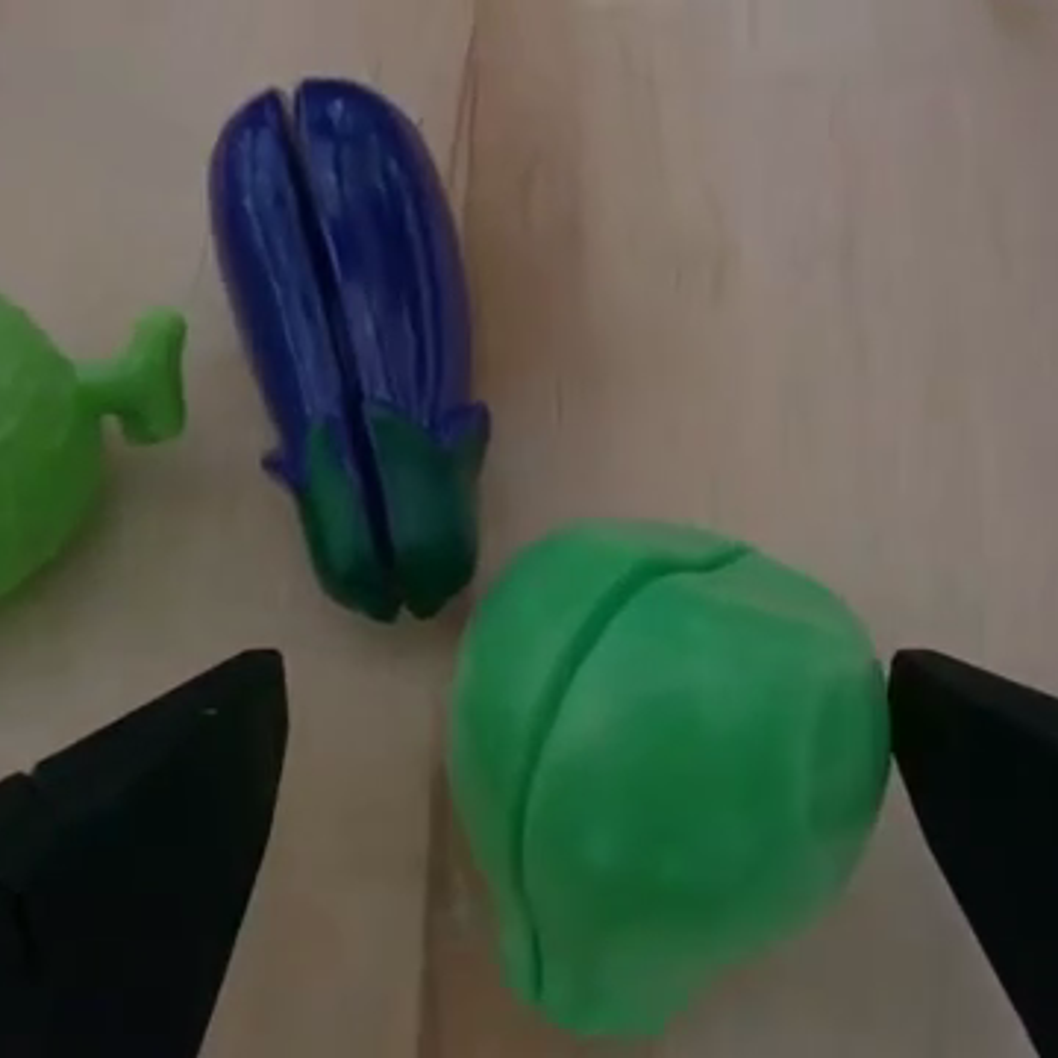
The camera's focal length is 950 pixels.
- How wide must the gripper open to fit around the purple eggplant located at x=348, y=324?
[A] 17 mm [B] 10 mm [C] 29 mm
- [C] 29 mm
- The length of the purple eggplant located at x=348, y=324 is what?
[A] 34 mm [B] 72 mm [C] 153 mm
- [B] 72 mm
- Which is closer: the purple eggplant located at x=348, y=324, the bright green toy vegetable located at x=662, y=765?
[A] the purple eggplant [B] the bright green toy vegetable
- [B] the bright green toy vegetable
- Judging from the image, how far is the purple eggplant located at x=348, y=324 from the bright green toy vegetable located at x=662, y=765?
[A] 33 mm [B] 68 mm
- [B] 68 mm
